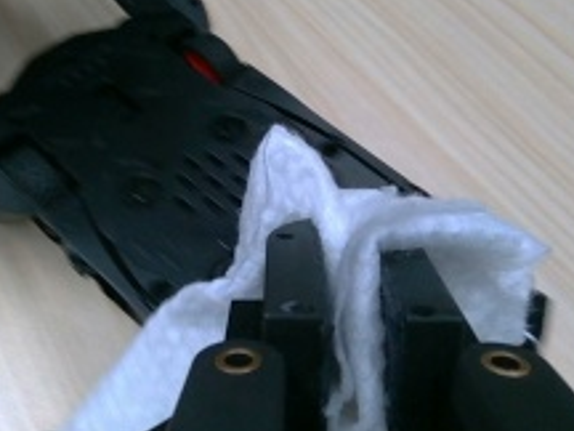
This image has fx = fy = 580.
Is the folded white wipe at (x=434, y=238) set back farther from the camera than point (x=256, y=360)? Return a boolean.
True
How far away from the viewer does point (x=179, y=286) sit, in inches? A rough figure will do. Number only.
5
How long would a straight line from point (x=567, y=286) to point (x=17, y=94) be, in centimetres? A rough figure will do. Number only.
16
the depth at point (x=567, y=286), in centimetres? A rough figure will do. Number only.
17
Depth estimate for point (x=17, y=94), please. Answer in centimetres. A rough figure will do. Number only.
15
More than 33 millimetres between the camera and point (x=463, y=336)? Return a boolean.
True
